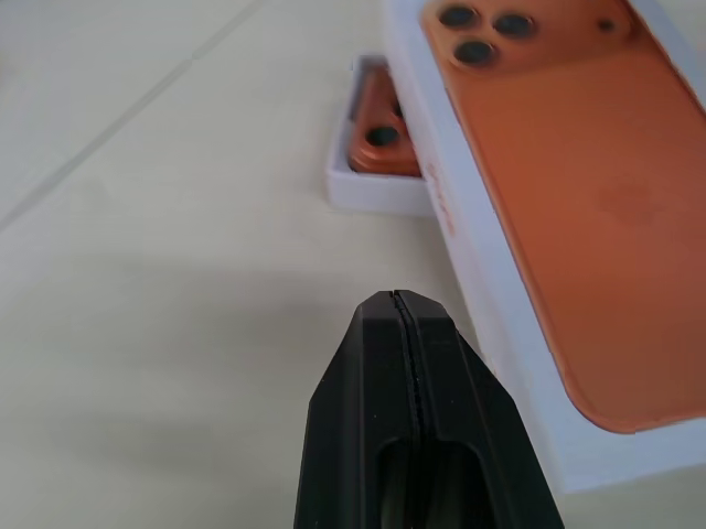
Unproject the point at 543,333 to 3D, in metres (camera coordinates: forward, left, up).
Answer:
(0.098, -0.043, -0.015)

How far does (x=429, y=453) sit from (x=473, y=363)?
0.017 meters

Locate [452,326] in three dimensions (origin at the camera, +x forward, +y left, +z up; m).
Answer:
(0.075, -0.017, -0.010)

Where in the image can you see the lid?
(574, 220)

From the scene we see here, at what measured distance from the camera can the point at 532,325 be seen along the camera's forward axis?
0.097 m

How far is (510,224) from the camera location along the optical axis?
0.111m

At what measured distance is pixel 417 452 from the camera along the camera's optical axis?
0.058 m

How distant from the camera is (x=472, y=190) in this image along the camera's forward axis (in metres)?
0.117

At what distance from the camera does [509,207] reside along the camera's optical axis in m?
0.111

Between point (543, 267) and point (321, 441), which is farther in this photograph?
point (543, 267)

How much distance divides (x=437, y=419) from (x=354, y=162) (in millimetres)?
133

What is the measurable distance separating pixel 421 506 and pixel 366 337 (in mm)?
26

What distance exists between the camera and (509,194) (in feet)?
0.373

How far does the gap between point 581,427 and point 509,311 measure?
2.8 cm

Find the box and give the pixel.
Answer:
[370, 187]

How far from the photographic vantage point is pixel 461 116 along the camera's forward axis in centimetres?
12.6

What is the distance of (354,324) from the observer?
0.261 ft

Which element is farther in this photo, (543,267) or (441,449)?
(543,267)
